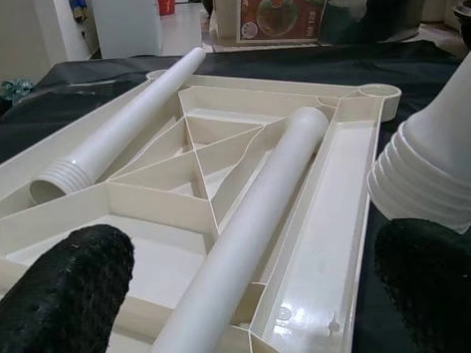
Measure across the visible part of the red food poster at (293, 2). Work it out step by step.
Actual span ≈ 19.1 cm
Opposite edges: (239, 2), (324, 2)
Apparent span = 324 - 239 = 85 px
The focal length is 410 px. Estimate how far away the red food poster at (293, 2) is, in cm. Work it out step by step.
Depth = focal length × actual span / apparent span = 410 × 19.1 / 85 = 92.1 cm
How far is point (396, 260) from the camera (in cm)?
9.1
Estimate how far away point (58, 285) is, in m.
0.070
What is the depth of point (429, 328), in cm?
7.9
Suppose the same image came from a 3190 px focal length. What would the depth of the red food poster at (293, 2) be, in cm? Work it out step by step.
Depth = focal length × actual span / apparent span = 3190 × 19.1 / 85 = 716.8 cm
